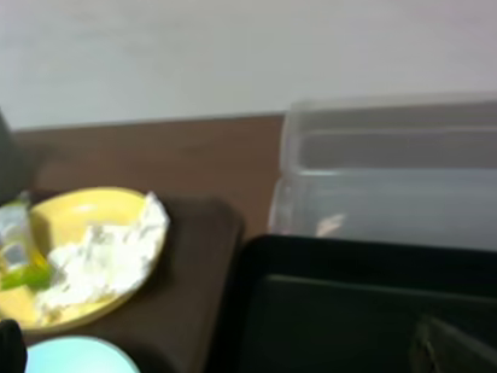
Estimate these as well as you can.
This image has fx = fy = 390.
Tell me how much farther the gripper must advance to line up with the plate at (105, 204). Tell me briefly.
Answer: The plate at (105, 204): 32.1 centimetres.
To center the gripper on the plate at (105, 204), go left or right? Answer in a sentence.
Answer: For the plate at (105, 204), it's left.
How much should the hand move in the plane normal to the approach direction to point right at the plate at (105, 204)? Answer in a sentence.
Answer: Go 11.7 centimetres to the left and 10.3 centimetres down.
